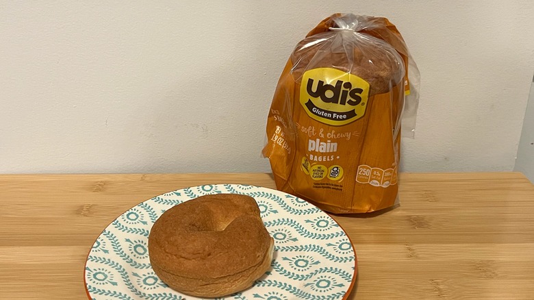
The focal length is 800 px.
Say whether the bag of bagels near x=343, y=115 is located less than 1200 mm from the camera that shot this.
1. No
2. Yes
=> 2. Yes
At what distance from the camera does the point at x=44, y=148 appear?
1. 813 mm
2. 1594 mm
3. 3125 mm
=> 1. 813 mm
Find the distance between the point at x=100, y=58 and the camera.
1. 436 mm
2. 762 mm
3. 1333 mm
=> 2. 762 mm
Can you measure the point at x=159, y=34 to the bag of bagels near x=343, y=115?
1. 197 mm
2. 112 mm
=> 1. 197 mm
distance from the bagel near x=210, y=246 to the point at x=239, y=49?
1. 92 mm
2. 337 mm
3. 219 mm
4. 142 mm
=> 3. 219 mm
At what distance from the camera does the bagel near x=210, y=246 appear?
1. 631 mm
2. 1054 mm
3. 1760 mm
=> 1. 631 mm
